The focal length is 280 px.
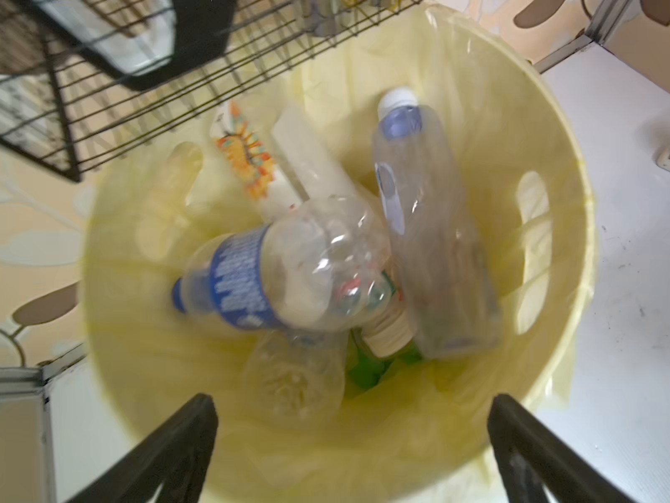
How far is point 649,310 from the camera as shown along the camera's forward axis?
328 mm

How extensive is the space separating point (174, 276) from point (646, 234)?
559 millimetres

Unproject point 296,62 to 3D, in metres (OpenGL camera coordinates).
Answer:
(-0.026, 0.122, -0.195)

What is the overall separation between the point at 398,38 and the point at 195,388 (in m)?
0.241

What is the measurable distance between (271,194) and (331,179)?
0.146 ft

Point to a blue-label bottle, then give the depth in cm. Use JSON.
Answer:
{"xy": [265, 278], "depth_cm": 14.6}

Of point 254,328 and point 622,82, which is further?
point 622,82

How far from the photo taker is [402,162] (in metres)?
0.195

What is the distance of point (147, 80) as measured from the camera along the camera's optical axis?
0.453 ft

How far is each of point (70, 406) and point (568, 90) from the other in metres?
0.934

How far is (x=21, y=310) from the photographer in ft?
1.323

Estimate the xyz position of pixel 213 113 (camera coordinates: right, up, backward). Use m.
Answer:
(-0.083, 0.089, -0.199)

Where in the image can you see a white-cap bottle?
(431, 195)

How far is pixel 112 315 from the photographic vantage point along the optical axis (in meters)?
0.160

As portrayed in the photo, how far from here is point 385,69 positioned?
0.673 ft

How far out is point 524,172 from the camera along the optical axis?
15.9 cm

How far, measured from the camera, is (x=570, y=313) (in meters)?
0.103

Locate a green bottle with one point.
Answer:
(365, 370)

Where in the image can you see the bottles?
(426, 244)

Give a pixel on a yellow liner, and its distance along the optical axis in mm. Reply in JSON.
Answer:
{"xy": [147, 348], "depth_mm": 166}

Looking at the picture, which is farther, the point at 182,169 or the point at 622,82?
the point at 622,82

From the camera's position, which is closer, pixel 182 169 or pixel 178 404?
pixel 178 404
